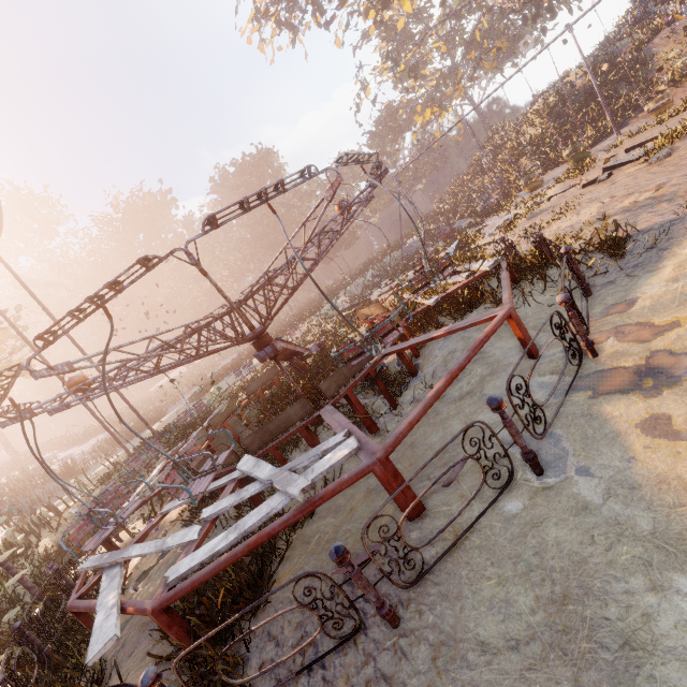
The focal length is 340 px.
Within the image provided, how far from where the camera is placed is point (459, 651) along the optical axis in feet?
8.50

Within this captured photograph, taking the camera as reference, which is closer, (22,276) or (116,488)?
(116,488)

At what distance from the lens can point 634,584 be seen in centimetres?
233

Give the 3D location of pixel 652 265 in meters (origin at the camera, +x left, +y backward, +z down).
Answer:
(-4.91, -5.47, -1.24)

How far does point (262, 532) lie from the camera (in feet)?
12.9

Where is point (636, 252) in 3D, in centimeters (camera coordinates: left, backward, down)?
(-507, -596, -157)

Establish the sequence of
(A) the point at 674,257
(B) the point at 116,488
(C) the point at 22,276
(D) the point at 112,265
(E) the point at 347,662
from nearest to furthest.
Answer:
(E) the point at 347,662 < (A) the point at 674,257 < (B) the point at 116,488 < (C) the point at 22,276 < (D) the point at 112,265

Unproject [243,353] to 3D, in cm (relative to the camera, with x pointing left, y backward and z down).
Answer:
(1150, -3938, 117)

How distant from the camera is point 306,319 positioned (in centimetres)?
2706

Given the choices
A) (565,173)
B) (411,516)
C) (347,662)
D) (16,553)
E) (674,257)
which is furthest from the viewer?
(565,173)

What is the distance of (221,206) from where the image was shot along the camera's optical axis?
76875 mm

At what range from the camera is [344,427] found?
5.09 metres

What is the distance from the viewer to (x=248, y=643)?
3850mm

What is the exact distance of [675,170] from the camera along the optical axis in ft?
29.6

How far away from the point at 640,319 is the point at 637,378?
130 centimetres

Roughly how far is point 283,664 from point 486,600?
2.13 metres

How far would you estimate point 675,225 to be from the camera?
18.8ft

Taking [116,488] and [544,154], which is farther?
[544,154]

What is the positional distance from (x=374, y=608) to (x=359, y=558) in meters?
0.78

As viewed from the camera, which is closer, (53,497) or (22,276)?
(53,497)

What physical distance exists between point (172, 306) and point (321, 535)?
5931cm

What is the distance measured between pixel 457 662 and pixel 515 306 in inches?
241

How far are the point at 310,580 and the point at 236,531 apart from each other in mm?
1087
